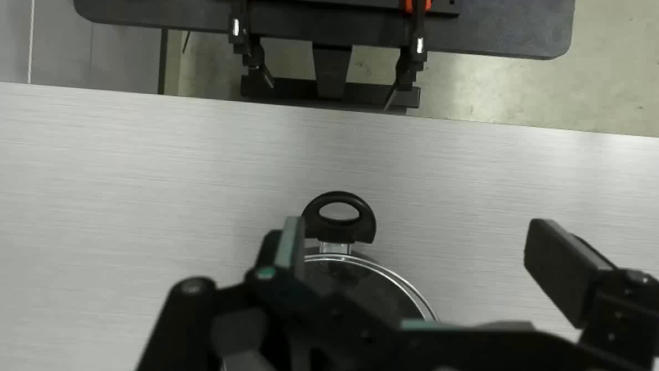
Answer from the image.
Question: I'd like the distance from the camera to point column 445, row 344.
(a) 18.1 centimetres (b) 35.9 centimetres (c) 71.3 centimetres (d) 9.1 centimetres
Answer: d

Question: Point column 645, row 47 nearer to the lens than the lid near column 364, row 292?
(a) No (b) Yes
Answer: a

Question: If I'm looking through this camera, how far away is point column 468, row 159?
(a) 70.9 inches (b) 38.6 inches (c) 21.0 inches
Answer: c

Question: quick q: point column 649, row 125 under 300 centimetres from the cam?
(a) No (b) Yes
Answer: b

